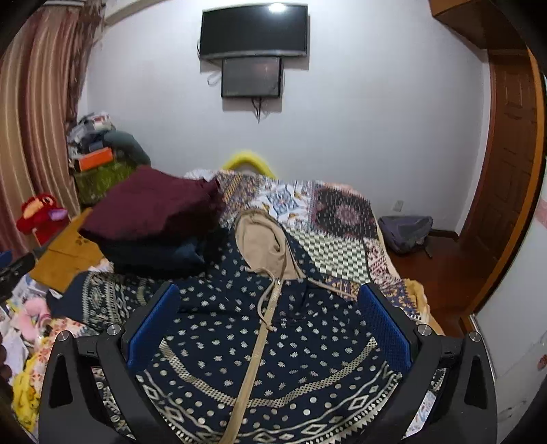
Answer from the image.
Query: Camera-to-backpack seen at column 404, row 230 range? Tell me briefly.
Result: Its depth is about 1295 mm.
Query: distance camera the surface at column 259, row 87
Tell me briefly.
Result: 1153 mm or so.
Query: How far away does the surface at column 388, row 247 sit from the point where this was shot? Tell me briefly.
Result: Around 1400 mm.
Query: What distance separates the surface at column 187, row 297 from the camera? Tell me briefly.
Result: Roughly 348 mm.
Query: What is the distance between the camera and the surface at column 202, row 322? Tell me briefly.
Result: 326 mm, roughly.
Query: Please report how much more distance separates the camera from the surface at column 373, row 66 than from the surface at column 126, row 285. Tell me briefly.
Result: I'd say 648 mm.
Query: Report the depth value at the surface at column 223, row 115. Tell me briefly.
Result: I'd say 1342 mm.
